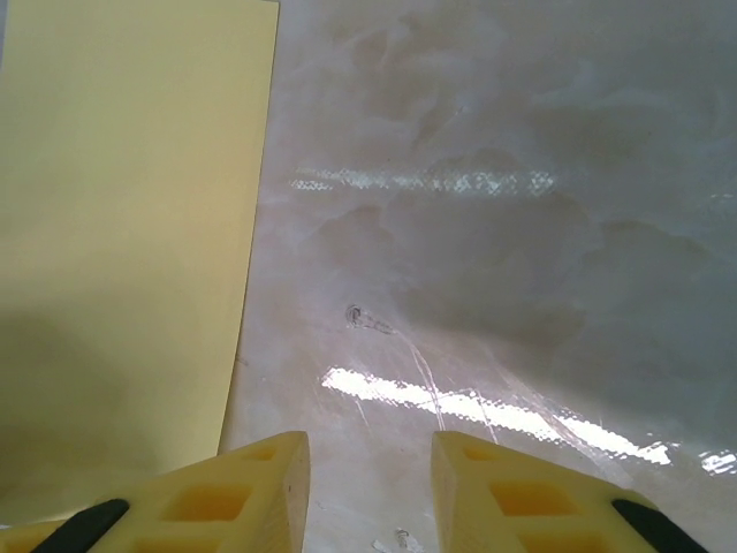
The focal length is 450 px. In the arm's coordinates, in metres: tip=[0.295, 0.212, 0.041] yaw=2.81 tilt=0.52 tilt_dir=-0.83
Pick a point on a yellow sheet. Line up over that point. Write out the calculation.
Yellow sheet: pixel (134, 100)
Going straight down, the gripper lands at: (424, 390)
Error right in the picture ~ -0.090 m
Error up in the picture ~ 0.079 m
Picture right, in the arm's axes = (cos(yaw), sin(yaw)) = (cos(2.81), sin(2.81)) = (-0.946, 0.326)
Picture up, in the arm's axes = (-sin(yaw), cos(yaw)) = (-0.326, -0.946)
Move = error right * picture right + error up * picture up = -0.090 * (-0.946, 0.326) + 0.079 * (-0.326, -0.946) = (0.059, -0.104) m
Target = tip + move = (0.295, 0.212) + (0.059, -0.104) = (0.354, 0.108) m
Length of the move = sqrt(0.059**2 + (-0.104)**2) = 0.120 m
Already lined up (within 0.02 m)? 0.120 >= 0.02, so no
